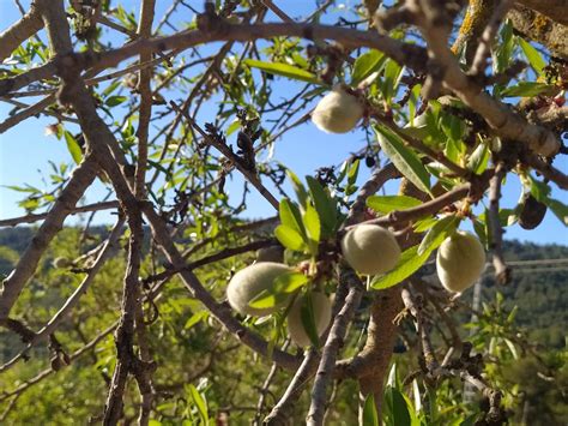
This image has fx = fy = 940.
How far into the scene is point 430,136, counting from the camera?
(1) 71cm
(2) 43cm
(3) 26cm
2
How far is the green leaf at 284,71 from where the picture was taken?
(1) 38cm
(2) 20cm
1
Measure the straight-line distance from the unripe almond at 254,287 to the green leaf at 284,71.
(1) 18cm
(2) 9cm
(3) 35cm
2
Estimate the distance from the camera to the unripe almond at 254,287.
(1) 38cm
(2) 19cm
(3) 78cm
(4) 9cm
1
